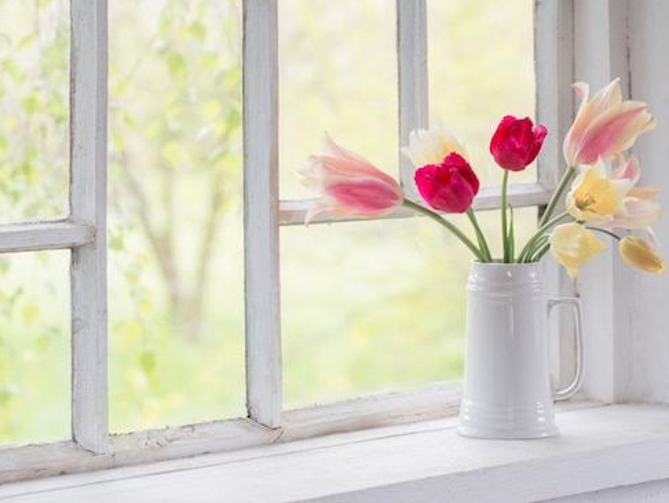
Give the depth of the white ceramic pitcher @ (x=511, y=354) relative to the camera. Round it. 175 cm, roughly.
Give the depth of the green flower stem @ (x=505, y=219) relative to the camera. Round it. 177 cm, roughly.
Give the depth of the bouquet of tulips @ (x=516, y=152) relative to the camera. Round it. 172 cm, roughly.
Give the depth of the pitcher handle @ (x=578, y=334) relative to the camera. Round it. 183 cm, roughly.
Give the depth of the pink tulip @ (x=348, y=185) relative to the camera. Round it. 172 cm, roughly.
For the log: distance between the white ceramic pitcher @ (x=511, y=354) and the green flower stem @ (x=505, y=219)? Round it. I get 13 cm.
